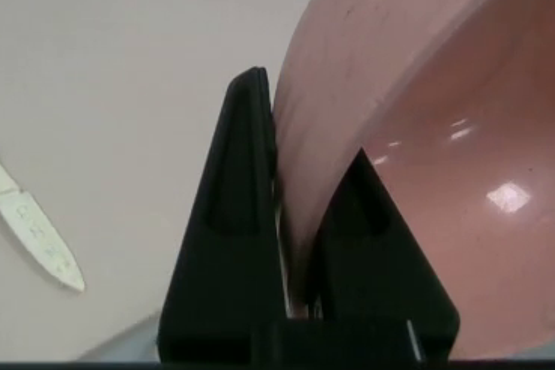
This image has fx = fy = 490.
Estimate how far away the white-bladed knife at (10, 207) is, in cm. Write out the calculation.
Real span ~ 2.7 cm
Edges: (0, 215), (30, 194)
Span in the image = sqrt((30 - 0)**2 + (215 - 194)**2) = 37 px
Distance = focal length * real span / span in the image = 490 * 2.7 / 37 = 35.8 cm
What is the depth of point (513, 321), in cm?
14.4
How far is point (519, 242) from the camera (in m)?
0.149
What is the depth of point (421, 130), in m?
0.146
